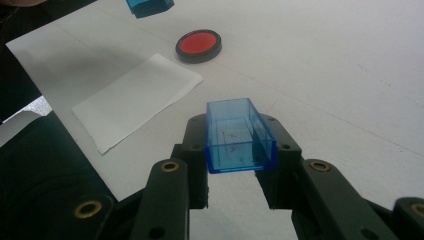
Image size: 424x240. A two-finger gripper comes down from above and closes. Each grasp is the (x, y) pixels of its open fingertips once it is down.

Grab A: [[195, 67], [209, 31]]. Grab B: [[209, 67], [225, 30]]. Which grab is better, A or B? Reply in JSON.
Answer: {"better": "A", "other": "slips"}

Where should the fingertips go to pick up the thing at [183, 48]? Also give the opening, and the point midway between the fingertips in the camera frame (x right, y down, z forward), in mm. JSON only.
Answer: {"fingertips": [[170, 55], [228, 40]], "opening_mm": 90, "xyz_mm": [-18, -108, 327]}

